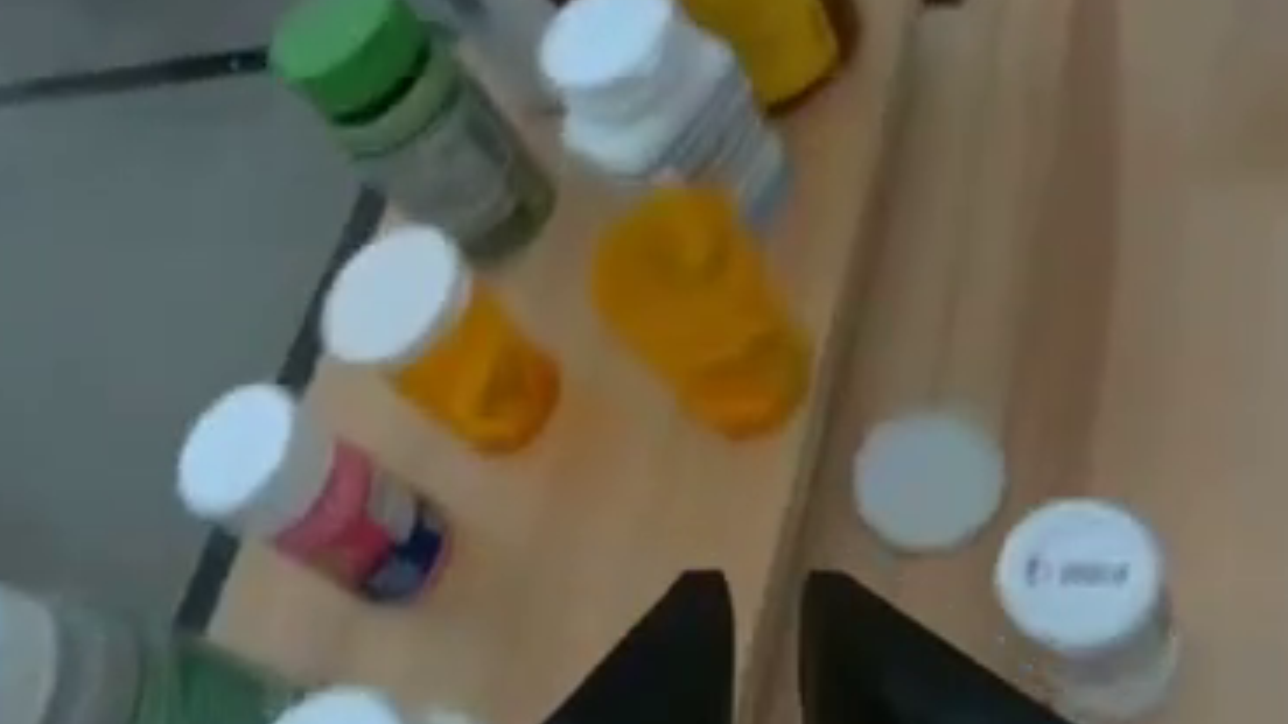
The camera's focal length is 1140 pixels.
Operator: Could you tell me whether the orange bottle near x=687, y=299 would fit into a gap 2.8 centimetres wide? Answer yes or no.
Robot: No.
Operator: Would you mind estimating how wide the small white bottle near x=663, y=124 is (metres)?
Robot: About 0.049 metres across.
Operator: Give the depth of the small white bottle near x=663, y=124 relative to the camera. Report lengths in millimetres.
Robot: That's 308 millimetres.
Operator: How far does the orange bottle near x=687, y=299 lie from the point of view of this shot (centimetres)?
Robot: Maybe 28.4 centimetres.
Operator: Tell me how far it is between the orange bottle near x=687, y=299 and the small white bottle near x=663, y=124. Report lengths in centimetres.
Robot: They're about 5.6 centimetres apart.
